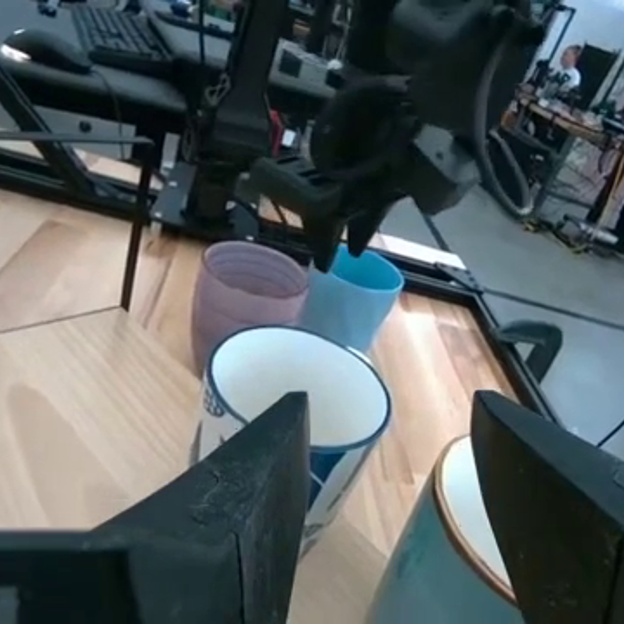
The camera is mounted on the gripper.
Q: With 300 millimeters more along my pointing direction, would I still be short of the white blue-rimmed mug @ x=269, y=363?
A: No.
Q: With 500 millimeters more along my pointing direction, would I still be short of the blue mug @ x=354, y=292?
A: No.
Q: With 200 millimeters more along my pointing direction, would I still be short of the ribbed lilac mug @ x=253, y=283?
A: Yes.
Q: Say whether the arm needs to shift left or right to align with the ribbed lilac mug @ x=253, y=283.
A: Confirmed: left.
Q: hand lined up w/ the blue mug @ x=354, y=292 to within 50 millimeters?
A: No.
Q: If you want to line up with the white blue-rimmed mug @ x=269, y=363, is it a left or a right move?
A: left
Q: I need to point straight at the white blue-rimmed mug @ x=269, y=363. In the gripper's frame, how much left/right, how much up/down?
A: It's 46 millimeters to the left and 60 millimeters down in the gripper's frame.
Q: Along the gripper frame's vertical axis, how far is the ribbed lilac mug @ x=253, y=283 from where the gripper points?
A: The up/down move of the end effector in its own frame that lines it up with the ribbed lilac mug @ x=253, y=283 is 79 millimeters down.
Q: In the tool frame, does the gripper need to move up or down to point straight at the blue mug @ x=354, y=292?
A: In gripper coordinates, the vertical direction toward the blue mug @ x=354, y=292 is down.
